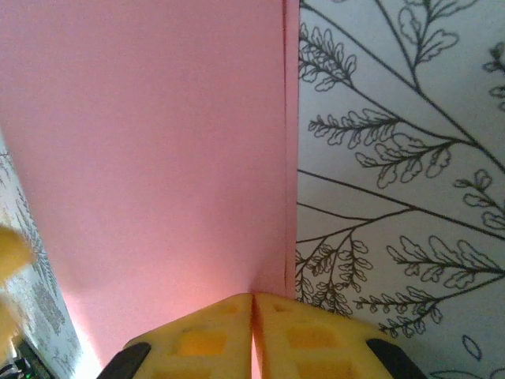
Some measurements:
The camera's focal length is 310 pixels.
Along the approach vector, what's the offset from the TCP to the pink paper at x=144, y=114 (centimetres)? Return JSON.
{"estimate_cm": 2.0}

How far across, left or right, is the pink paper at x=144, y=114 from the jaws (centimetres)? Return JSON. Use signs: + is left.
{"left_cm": 3.3}

